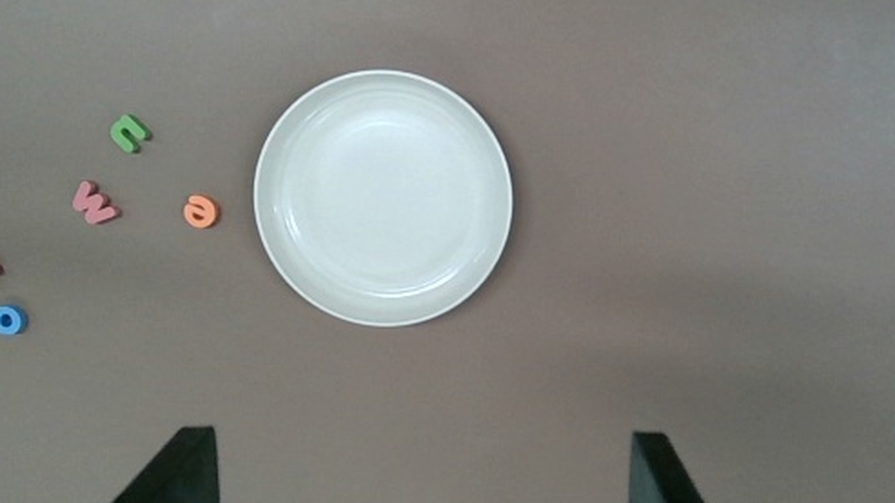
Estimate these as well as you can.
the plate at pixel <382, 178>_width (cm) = 19.7
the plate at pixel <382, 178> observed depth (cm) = 55.4
